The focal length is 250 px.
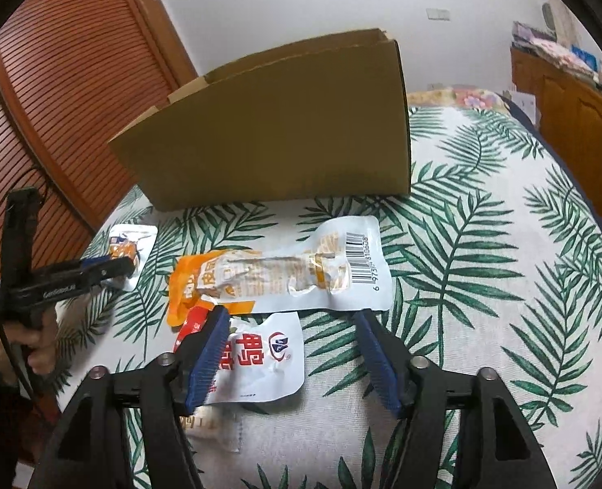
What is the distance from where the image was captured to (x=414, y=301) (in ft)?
0.449

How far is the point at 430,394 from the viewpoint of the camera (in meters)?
0.059

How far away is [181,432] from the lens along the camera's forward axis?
47 millimetres

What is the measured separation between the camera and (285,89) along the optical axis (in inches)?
5.62

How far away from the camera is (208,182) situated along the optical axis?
23.5 cm

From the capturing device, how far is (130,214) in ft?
1.113

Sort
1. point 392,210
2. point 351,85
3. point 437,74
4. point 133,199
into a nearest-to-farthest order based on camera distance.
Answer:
point 351,85 → point 392,210 → point 133,199 → point 437,74

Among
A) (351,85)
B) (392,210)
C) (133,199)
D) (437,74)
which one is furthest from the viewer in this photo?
(437,74)

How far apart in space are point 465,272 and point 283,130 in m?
0.160

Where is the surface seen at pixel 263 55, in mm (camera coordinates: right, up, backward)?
(-57, 297, -310)

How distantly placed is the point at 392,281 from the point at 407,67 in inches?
77.49

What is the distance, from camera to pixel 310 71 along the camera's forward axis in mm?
130

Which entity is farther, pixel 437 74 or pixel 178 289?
pixel 437 74

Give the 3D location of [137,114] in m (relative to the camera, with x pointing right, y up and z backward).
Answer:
(-0.641, 0.517, -0.743)

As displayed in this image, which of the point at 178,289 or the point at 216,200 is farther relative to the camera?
the point at 216,200

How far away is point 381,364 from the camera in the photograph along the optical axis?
0.081 meters

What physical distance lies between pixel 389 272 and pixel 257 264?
3.40 inches

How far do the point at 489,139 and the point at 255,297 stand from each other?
0.984ft

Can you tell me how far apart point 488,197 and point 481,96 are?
1122 millimetres

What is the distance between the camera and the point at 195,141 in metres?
0.193

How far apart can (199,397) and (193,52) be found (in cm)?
235.4

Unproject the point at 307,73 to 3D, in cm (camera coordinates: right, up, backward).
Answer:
(0.5, 10.7, -13.1)

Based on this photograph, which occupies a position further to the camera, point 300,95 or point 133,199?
point 133,199
